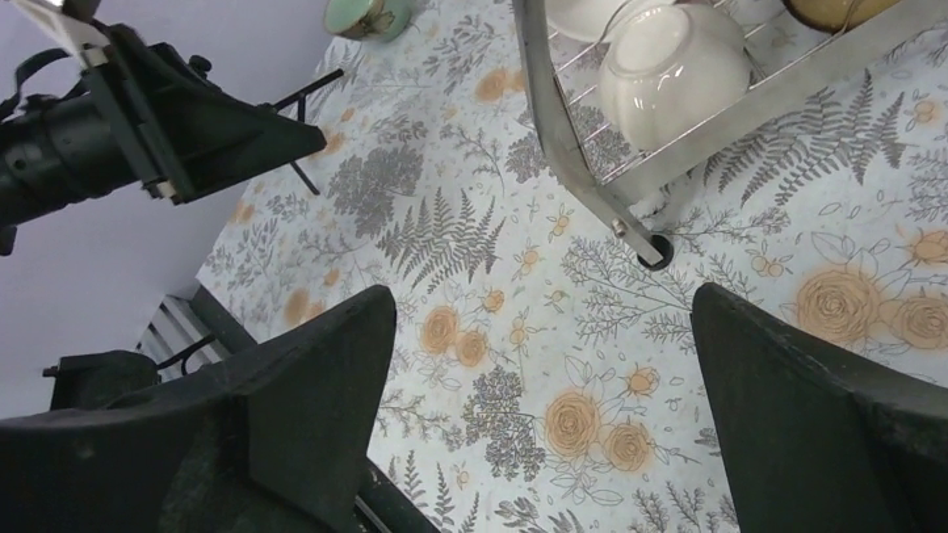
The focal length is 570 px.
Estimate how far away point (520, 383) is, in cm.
39.4
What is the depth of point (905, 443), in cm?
6.0
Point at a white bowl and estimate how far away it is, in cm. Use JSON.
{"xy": [674, 72], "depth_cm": 31.5}
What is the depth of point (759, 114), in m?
0.31
